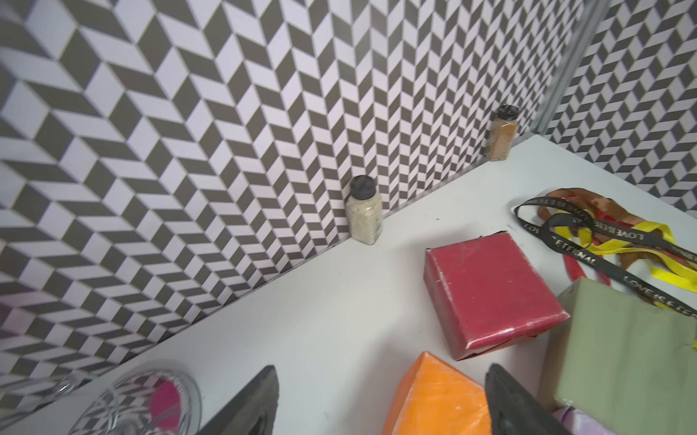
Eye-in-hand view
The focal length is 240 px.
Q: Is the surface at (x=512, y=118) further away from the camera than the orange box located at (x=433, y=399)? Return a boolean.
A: true
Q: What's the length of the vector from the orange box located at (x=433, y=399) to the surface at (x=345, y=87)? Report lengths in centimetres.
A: 36.3
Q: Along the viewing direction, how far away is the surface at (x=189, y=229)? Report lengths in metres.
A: 0.319
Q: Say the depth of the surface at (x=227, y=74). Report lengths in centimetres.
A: 25.0
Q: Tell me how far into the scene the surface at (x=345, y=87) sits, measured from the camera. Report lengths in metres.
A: 0.330
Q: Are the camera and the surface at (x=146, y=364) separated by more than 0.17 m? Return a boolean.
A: true
